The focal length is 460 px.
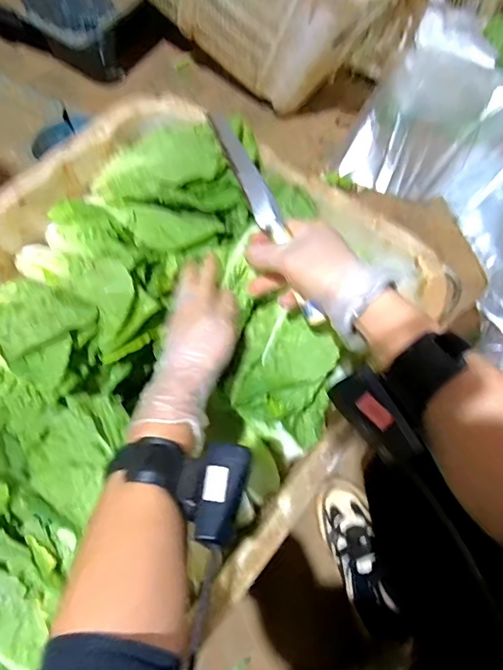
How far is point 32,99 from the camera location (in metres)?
0.92

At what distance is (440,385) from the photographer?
0.31 meters

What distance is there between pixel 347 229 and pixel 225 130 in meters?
0.20

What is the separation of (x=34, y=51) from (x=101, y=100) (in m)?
0.25

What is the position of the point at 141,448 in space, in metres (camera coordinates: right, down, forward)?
(-0.078, 0.081, 0.329)

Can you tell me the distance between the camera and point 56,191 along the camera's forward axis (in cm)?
57.3

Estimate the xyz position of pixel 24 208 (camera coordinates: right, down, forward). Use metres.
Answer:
(-0.271, -0.152, 0.554)

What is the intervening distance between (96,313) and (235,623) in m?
0.49

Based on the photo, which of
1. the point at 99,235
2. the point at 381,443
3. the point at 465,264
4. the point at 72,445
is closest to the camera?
the point at 381,443

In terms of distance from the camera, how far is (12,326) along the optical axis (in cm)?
49.3

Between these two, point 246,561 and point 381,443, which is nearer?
point 381,443

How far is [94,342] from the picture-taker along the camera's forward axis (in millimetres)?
492

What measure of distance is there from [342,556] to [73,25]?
1.29m

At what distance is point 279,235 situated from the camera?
0.40 metres

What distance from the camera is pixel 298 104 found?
3.478 ft

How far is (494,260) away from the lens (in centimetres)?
89.1

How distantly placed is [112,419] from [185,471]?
18.5 cm

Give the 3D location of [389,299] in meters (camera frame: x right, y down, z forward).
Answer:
(0.100, -0.025, 0.336)

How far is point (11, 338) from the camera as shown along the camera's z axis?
1.596ft

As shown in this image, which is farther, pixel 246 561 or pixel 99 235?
pixel 99 235

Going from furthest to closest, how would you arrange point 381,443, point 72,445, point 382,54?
1. point 382,54
2. point 72,445
3. point 381,443

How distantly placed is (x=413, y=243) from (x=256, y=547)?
13.78 inches

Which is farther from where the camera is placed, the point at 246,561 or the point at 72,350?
the point at 72,350
